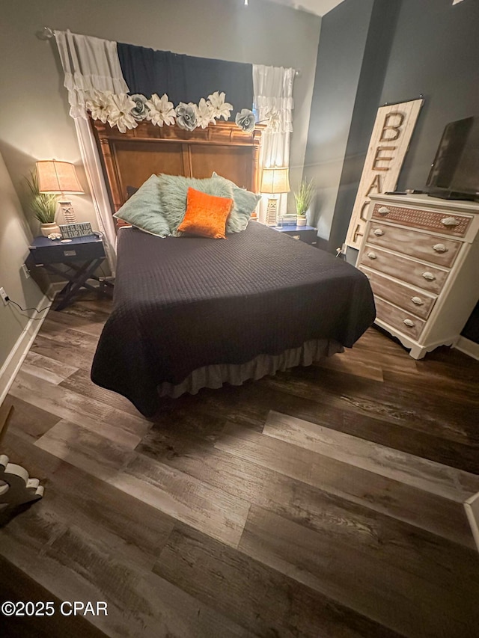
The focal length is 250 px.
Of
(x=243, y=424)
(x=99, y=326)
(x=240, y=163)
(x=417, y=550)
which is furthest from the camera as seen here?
(x=240, y=163)

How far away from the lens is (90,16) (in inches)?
82.0

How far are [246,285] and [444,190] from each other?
189 centimetres

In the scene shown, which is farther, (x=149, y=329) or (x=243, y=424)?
(x=243, y=424)

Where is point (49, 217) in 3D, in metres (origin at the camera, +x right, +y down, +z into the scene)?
(-1.90, -1.02, 2.48)

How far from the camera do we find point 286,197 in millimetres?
3273

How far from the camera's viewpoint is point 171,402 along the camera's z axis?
60.1 inches

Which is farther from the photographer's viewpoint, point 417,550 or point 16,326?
point 16,326

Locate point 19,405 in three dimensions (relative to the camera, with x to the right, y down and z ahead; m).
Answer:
(-1.33, 0.52, 1.50)

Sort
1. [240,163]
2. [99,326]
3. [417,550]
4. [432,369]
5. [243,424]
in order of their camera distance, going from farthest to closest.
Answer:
1. [240,163]
2. [99,326]
3. [432,369]
4. [243,424]
5. [417,550]

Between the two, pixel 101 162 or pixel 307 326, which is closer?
pixel 307 326

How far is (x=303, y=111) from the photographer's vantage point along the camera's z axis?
296 cm

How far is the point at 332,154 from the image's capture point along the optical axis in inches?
111

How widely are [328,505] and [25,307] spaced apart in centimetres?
264

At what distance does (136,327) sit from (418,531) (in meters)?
1.44

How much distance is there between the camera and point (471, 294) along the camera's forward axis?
1.76m

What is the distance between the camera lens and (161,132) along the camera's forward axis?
2.54m

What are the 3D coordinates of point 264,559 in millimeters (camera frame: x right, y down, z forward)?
(94, 900, 926)

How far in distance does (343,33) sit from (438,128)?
1.47 m

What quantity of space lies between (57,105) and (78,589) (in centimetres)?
339

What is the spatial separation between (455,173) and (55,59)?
3334 millimetres

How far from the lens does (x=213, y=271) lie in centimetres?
142

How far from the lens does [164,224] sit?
7.14ft
